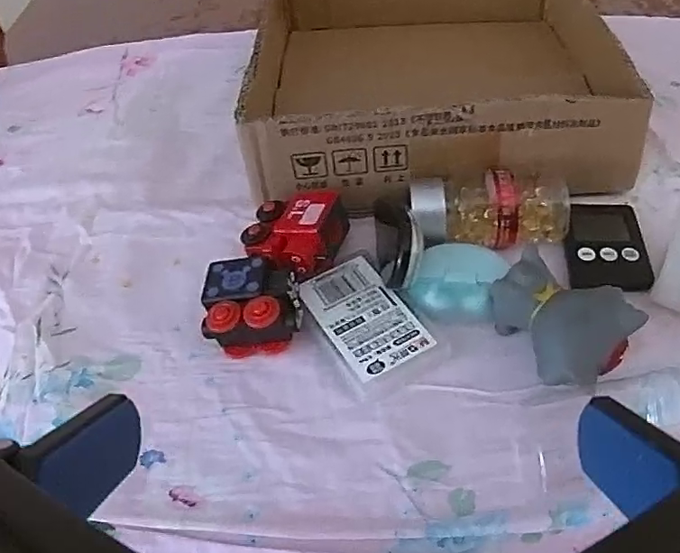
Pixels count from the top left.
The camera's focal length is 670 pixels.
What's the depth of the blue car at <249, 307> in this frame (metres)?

0.342 metres

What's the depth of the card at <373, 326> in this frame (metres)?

0.352 metres

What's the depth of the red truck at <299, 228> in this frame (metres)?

0.373 metres

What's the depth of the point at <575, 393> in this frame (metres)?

0.323 metres

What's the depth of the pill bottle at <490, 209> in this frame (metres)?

0.368 metres

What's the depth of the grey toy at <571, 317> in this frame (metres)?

0.310 metres

